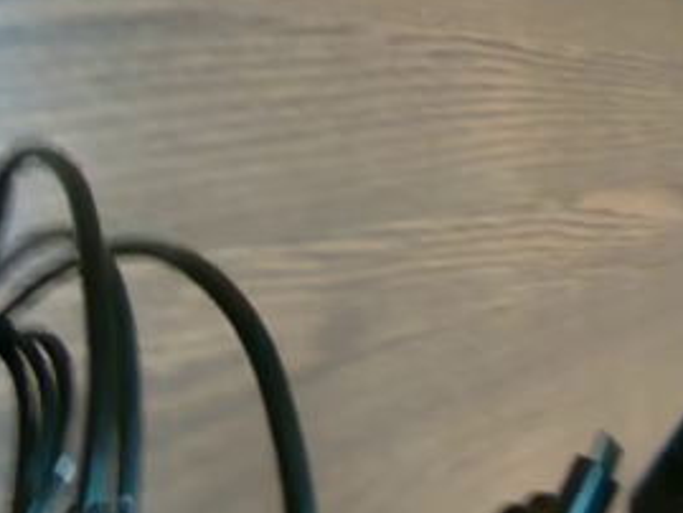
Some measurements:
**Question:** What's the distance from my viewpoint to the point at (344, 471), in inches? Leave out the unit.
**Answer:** 19.5

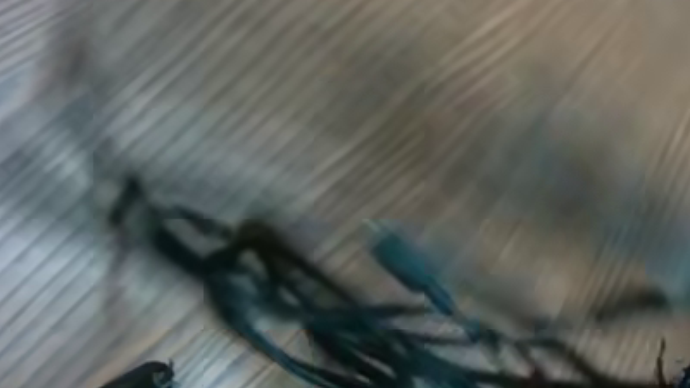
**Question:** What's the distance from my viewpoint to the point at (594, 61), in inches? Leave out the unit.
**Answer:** 15.5

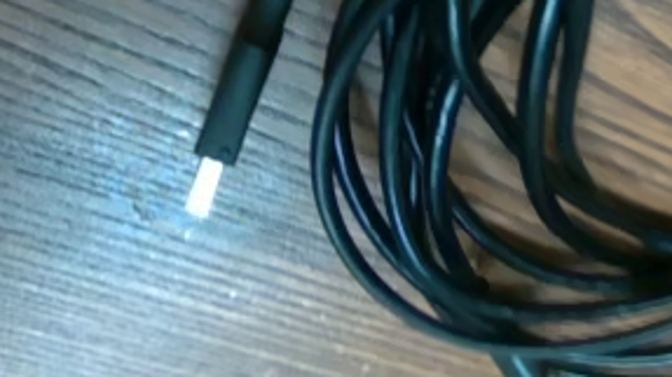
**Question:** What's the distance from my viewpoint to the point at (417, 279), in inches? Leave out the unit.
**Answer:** 6.4

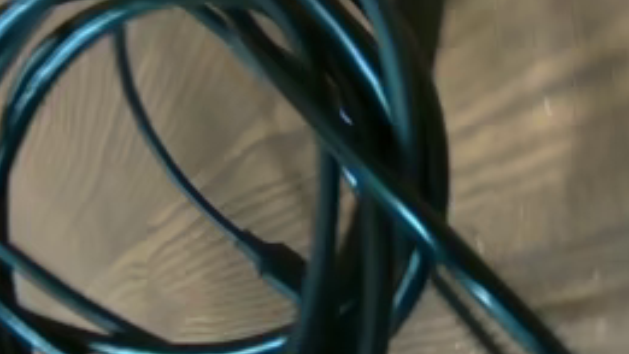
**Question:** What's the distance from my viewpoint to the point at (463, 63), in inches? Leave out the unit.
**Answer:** 7.5

